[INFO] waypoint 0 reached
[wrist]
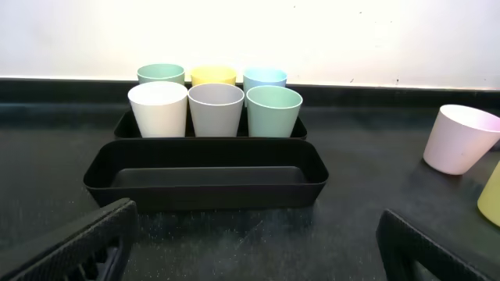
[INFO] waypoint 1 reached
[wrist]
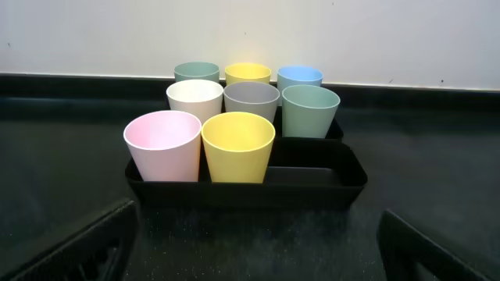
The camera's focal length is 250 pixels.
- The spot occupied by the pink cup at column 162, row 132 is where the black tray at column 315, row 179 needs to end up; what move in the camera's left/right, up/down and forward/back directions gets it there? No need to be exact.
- 18 cm to the left, then 6 cm up, then 3 cm back.
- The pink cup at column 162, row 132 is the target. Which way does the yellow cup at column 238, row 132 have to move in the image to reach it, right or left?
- Left.
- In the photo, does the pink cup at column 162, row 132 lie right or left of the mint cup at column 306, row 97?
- Left.
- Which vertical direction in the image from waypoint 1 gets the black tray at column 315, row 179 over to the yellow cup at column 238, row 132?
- Up.
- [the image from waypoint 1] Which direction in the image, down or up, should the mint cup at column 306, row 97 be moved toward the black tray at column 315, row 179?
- Down.
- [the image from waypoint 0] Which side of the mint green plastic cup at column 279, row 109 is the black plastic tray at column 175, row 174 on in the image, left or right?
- Left.
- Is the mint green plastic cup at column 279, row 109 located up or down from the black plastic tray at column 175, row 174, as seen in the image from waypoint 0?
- Up.
